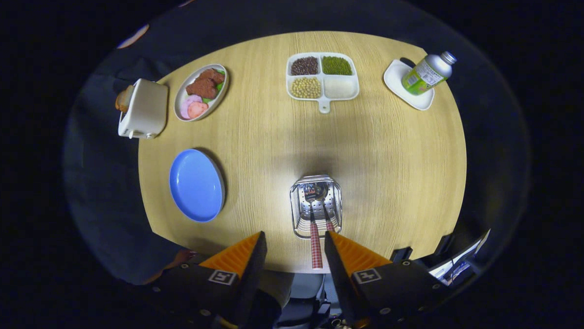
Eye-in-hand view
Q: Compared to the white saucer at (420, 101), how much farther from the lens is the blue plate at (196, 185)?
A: 12.0 cm
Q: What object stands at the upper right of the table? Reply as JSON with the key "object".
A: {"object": "bottle"}
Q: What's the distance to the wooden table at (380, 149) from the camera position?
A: 27.9 cm
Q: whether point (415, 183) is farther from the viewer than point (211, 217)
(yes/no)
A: no
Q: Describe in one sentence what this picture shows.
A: A fisheye view from above a gripper shows a wooden table set with several dishes, some food, a bottle and a metal basket holding utensils.
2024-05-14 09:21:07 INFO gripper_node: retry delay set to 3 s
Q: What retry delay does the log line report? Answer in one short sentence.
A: The retry delay is 3 s.
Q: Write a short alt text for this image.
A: Robot gripper facing a wooden table with dishes and food.
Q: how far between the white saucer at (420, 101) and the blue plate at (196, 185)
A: 59.7 cm
